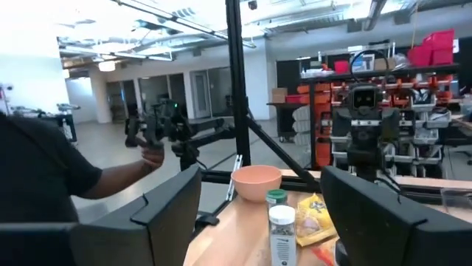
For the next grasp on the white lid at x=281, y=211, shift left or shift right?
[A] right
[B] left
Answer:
A
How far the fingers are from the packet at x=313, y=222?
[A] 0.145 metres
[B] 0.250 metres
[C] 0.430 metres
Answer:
C
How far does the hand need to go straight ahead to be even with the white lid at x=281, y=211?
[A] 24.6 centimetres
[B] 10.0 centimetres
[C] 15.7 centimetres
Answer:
A
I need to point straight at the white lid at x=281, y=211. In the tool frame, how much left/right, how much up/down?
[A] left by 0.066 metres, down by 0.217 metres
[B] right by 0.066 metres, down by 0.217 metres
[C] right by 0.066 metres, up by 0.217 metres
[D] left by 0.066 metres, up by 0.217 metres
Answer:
B
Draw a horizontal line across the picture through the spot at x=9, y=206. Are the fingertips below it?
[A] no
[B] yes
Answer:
A
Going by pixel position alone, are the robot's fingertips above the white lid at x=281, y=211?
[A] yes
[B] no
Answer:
A
